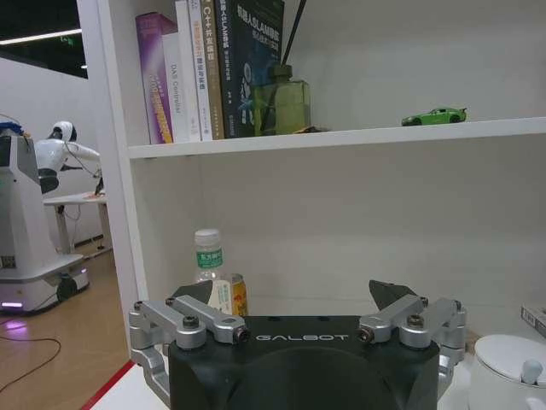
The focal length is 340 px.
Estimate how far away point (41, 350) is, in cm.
198.4
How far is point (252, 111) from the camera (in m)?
0.557
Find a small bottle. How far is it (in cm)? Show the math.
Location: (281, 102)
Opposite edges: (254, 100), (310, 99)
Apparent span = √((310 - 254)² + (100 - 99)²) = 56 px
Real span ≈ 9.3 cm
Distance from the camera = focal length · real span / apparent span = 340 · 9.3 / 56 = 56.5 cm
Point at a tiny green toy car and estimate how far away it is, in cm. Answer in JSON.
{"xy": [440, 115], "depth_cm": 45.1}
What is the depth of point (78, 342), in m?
2.042
